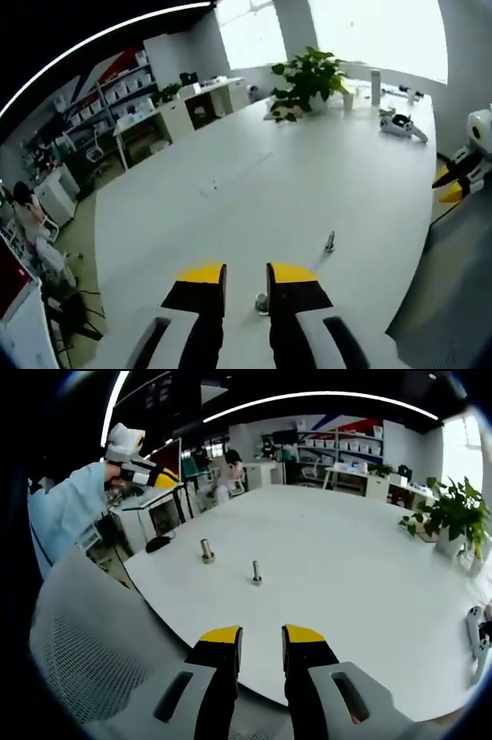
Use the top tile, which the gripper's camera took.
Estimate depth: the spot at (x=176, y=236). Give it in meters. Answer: Approx. 0.476 m.
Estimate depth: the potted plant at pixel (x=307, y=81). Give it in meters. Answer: Approx. 0.774 m.
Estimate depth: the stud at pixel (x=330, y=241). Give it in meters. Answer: Approx. 0.330 m.
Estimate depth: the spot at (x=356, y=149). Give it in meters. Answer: Approx. 0.591 m.
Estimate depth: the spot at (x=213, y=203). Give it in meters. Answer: Approx. 0.548 m.
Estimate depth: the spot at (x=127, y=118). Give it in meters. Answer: Approx. 2.505 m.
